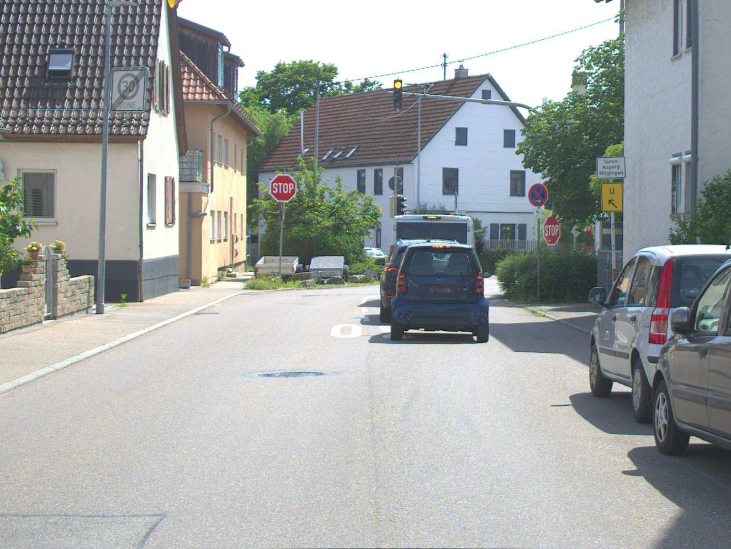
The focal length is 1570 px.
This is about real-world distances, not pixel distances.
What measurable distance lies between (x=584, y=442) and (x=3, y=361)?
9.28 metres

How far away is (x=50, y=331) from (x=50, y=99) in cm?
1402

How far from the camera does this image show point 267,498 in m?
9.40

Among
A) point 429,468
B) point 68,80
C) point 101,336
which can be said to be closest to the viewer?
point 429,468

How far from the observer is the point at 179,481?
32.5 feet

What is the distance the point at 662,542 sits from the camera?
8.12 meters

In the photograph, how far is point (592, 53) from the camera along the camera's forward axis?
1653 inches

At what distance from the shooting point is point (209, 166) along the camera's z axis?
51297mm

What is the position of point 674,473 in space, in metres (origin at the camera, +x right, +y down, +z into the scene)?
(2.08, 1.33, 10.51)

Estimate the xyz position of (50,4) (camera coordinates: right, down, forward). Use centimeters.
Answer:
(-792, -673, 3942)

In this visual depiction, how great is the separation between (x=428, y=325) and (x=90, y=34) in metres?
17.7

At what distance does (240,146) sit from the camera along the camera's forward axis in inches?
2393

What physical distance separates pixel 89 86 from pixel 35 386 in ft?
72.5

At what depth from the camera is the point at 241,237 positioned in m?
61.0

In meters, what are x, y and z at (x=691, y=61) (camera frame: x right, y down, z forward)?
(5.76, -3.74, 27.57)

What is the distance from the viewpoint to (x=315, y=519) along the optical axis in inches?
339

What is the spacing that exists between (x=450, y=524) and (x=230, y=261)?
1898 inches

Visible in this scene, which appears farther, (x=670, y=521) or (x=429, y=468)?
(x=429, y=468)

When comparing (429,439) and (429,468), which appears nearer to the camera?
(429,468)

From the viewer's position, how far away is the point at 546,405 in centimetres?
1480

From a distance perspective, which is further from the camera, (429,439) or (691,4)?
(691,4)

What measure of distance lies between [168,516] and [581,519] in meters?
2.29

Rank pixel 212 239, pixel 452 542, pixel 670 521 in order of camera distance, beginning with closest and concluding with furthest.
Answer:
pixel 452 542
pixel 670 521
pixel 212 239
